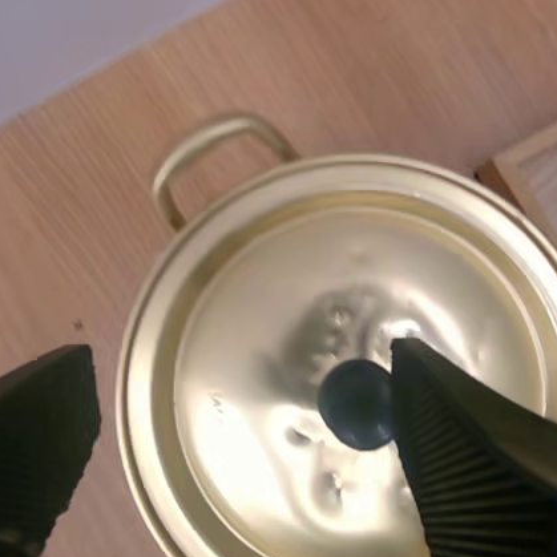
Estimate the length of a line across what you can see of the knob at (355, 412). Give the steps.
Physical span ≈ 2.7 cm
Opposite edges: (352, 359), (358, 449)
Span in the image = √((358 − 352)² + (449 − 359)²) = 90 px
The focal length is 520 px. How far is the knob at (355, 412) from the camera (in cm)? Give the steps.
Distance = focal length × physical span ÷ span in the image = 520 × 2.7 ÷ 90 = 15.6 cm
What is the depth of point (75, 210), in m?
0.27
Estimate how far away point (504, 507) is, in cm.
6.5
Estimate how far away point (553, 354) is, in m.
0.18
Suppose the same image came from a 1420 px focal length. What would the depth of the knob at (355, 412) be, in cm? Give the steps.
Distance = focal length × physical span ÷ span in the image = 1420 × 2.7 ÷ 90 = 42.6 cm
